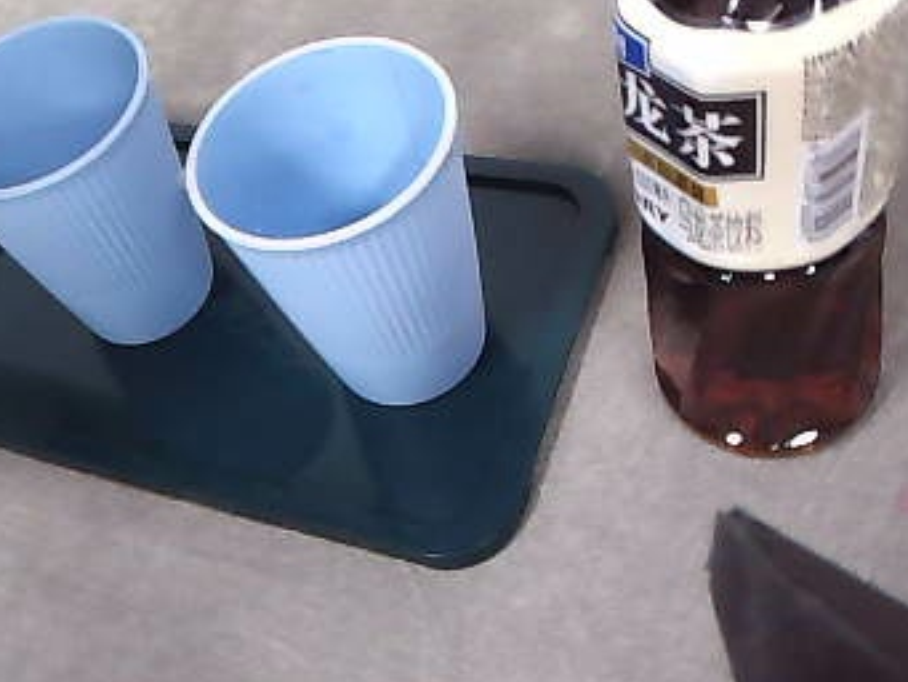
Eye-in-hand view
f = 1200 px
From the camera's view, to sweep the cup away from the gripper, do you sweep to the left?
yes
In a per-half count of items, which half's total, left or right, does the cup add to?
left
To slide the tray located at (225, 416) toward the centre of the photo, which side of it should I push, left or right?
left
